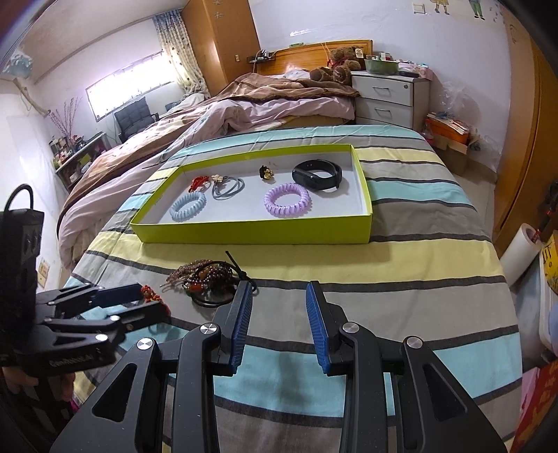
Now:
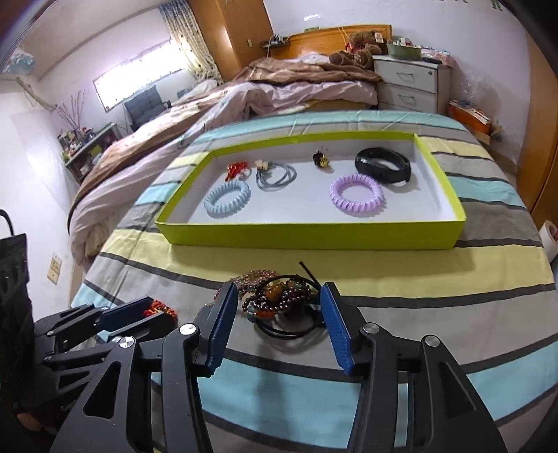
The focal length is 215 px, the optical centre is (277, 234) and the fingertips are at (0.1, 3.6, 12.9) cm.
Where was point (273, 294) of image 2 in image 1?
[203, 274]
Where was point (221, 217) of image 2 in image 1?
[181, 221]
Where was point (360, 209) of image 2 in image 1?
[285, 212]
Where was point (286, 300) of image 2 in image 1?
[209, 276]
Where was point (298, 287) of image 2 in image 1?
[219, 268]
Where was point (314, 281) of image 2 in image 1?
[235, 266]
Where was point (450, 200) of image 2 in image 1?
[366, 200]
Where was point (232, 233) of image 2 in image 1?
[187, 231]
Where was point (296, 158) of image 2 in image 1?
[247, 172]
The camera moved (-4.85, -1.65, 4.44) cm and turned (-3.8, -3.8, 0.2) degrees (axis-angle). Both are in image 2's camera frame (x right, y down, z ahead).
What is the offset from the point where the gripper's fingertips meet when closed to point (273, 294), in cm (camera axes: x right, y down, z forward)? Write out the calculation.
Match in image 1: (203, 274)
Lens distortion: too large to triangulate
Estimated depth ≈ 13.6 cm
Right of the camera = (x − centre x) × depth / focal length = (273 − 277) × 13.6 / 215 = -0.3 cm
Down from the camera = (y − centre y) × depth / focal length = (294 − 234) × 13.6 / 215 = 3.8 cm
From the fingertips = (right, down, depth) − fingertips = (-0.3, 3.8, 13.6) − (0.1, 3.6, 12.9) = (-0.4, 0.2, 0.7) cm
Between the fingers? maybe
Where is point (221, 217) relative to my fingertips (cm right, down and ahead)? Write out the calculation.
Match in image 1: (181, 221)
Lens distortion: too large to triangulate
Estimated depth ≈ 22.4 cm
Right of the camera = (x − centre x) × depth / focal length = (221 − 277) × 22.4 / 215 = -5.8 cm
Down from the camera = (y − centre y) × depth / focal length = (217 − 234) × 22.4 / 215 = -1.8 cm
From the fingertips = (right, down, depth) − fingertips = (-5.8, -1.8, 22.4) − (0.1, 3.6, 12.9) = (-5.9, -5.4, 9.5) cm
Between the fingers? no
